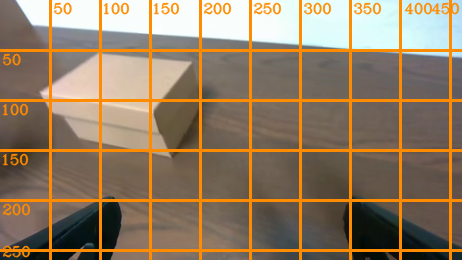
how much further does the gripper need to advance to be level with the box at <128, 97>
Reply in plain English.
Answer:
Looking down the gripper's axis, the fingertips are behind the box at <128, 97> by 9.6 inches.
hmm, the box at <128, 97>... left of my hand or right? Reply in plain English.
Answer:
In the photo, the box at <128, 97> is found to the left of the gripper.
